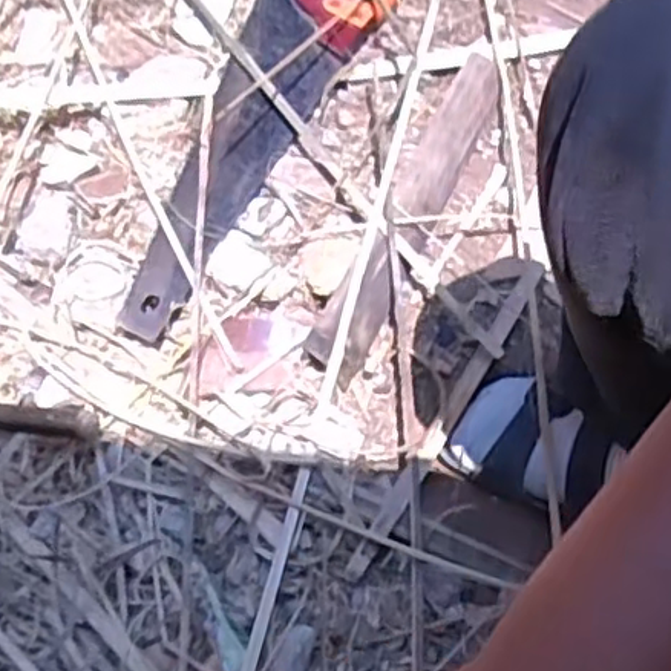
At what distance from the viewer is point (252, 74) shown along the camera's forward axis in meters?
0.859

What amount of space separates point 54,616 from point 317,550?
19.6 centimetres

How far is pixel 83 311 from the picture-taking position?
0.770m

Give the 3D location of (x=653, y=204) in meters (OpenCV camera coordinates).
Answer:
(0.130, -0.053, 0.354)

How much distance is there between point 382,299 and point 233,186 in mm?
173

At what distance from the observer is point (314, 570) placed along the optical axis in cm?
67.0

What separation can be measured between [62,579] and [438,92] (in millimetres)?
568

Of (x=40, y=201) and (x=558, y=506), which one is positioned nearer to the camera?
(x=558, y=506)

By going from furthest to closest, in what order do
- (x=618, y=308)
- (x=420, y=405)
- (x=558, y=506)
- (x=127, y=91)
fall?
(x=127, y=91)
(x=420, y=405)
(x=558, y=506)
(x=618, y=308)

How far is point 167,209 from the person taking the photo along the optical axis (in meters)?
0.782

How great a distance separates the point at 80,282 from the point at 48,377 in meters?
0.085

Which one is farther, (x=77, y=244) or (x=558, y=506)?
(x=77, y=244)

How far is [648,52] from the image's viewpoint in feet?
1.178

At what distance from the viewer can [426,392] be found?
748mm

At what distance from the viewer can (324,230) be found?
2.607 feet

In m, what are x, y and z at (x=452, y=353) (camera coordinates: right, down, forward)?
(0.101, 0.015, 0.761)

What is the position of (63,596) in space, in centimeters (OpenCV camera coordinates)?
(-19.9, 19.2, 67.8)

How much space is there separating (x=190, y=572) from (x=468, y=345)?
0.949 ft

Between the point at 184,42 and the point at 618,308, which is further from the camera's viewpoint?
the point at 184,42

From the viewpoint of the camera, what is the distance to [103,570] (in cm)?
68.7

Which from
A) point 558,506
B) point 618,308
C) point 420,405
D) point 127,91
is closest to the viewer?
point 618,308

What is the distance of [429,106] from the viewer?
2.884ft

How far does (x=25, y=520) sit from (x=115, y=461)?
0.249 ft
